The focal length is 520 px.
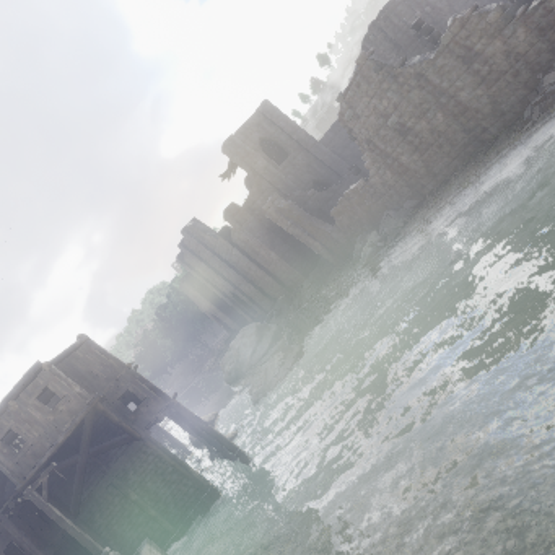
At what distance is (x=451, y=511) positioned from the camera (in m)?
8.88

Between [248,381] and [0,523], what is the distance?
25693mm

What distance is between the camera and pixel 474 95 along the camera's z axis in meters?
25.3

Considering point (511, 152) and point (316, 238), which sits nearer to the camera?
point (511, 152)

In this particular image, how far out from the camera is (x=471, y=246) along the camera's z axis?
825 inches

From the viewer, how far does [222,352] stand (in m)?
76.9

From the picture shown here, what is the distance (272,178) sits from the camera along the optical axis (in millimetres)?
46690

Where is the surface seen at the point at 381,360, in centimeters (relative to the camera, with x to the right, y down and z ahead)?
(363, 310, 1949)

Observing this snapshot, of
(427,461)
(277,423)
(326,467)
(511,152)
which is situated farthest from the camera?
(277,423)

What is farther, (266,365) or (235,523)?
(266,365)

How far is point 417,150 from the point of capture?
29.2m

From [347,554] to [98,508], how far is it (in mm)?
16367

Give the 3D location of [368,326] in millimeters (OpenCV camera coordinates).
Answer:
(4005, 2380, 24872)

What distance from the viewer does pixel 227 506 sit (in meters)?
20.5

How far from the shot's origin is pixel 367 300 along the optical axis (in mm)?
29517

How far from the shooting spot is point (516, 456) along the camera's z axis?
883 cm

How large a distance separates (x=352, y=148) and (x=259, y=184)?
367 inches

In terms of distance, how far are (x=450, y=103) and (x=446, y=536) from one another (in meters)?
21.9

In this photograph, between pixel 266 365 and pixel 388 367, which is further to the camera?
pixel 266 365

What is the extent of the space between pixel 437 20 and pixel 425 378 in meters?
29.7

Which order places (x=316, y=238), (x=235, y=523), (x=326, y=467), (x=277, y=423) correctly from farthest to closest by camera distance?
1. (x=316, y=238)
2. (x=277, y=423)
3. (x=235, y=523)
4. (x=326, y=467)

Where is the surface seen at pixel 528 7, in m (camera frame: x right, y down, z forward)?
(8.67, -9.46, 21.90)

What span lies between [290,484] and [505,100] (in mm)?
18356
